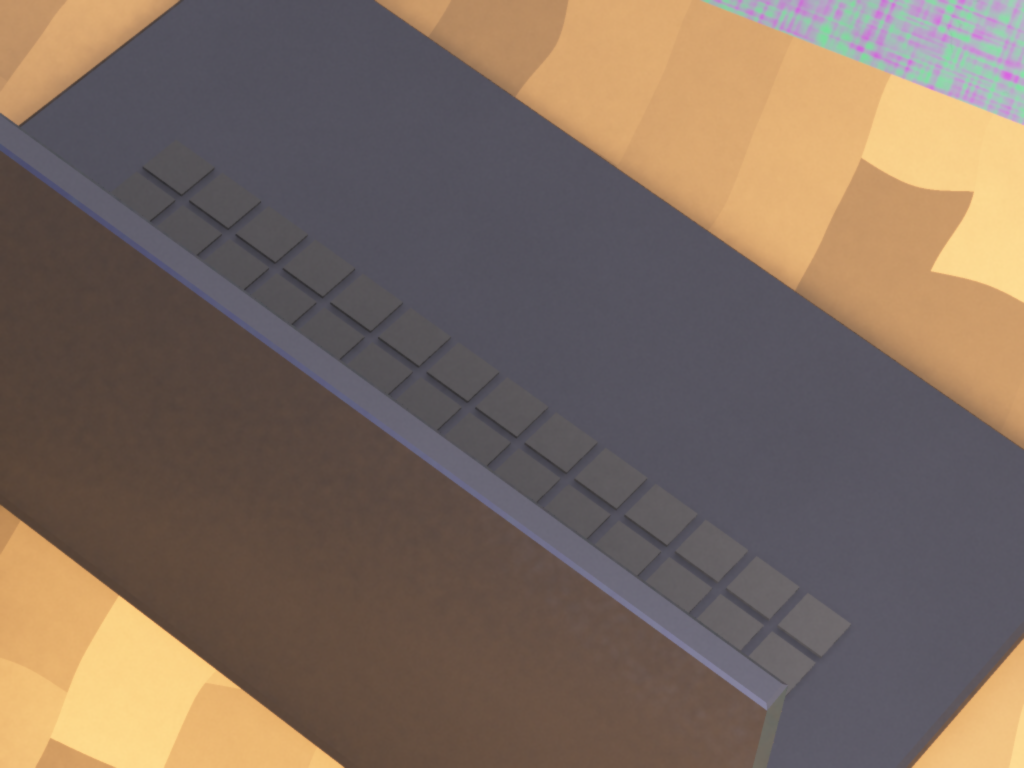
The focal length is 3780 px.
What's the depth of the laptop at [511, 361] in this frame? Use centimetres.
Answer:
116
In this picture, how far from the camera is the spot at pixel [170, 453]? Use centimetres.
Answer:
98
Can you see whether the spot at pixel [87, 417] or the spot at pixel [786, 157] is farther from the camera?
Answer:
spot at pixel [786, 157]
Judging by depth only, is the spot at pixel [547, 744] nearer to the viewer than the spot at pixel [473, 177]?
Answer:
yes
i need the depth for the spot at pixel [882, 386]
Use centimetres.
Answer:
118
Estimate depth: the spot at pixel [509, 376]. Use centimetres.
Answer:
115
